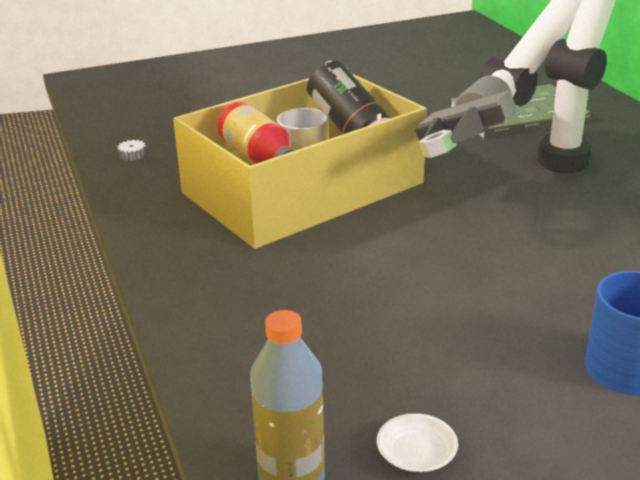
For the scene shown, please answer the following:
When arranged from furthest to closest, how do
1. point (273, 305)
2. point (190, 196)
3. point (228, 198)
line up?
point (190, 196)
point (228, 198)
point (273, 305)

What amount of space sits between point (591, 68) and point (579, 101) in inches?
2.19

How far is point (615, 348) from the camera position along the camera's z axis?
924 mm

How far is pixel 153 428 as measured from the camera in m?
2.219

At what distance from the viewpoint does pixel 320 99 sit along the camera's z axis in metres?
1.308

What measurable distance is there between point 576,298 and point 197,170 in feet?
1.777

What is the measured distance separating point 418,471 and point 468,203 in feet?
1.781

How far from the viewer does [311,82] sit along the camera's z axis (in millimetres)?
1312

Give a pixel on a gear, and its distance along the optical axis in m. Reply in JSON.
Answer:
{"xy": [132, 150], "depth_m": 1.431}

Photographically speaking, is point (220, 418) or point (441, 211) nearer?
point (220, 418)

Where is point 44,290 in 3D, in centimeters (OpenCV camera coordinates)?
(-83.6, 15.3, 274.1)

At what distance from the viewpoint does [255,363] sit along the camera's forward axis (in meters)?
0.785

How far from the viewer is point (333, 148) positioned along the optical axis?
1213 mm

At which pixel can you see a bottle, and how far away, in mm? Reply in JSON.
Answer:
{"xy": [253, 133], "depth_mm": 1230}

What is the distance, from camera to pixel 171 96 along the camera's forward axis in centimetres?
165.8

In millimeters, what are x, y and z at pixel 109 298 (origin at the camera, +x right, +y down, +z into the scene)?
(-629, 175, 2697)

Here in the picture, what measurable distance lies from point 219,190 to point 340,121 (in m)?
0.203

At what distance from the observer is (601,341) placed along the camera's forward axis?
0.937 m

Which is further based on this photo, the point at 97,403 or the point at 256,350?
the point at 97,403
